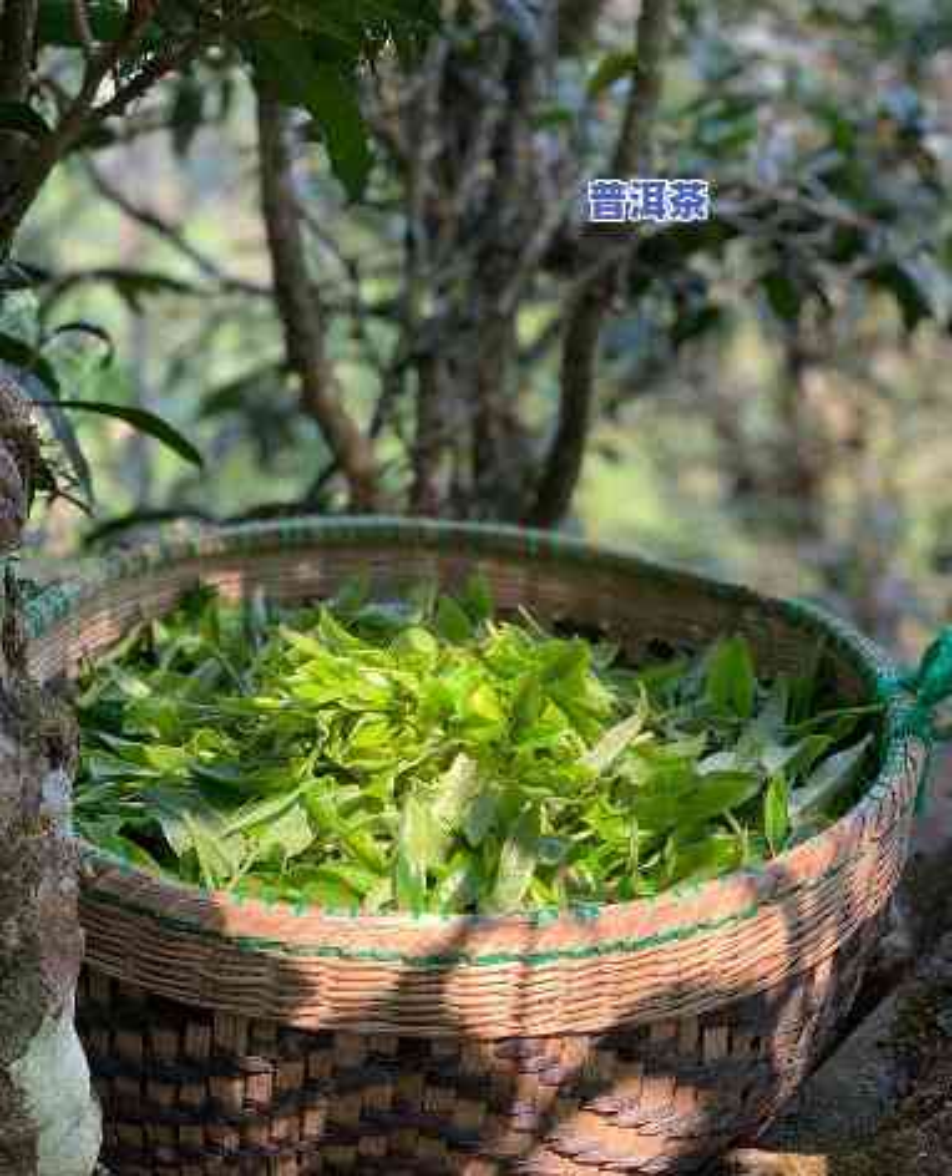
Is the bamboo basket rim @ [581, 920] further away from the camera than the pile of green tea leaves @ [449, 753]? No
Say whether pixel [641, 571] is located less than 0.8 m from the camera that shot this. No
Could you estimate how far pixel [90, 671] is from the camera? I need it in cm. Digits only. 132
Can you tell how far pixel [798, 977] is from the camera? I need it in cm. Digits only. 110
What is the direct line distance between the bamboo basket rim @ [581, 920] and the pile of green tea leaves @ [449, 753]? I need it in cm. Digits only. 18
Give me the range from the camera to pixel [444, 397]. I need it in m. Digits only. 1.71
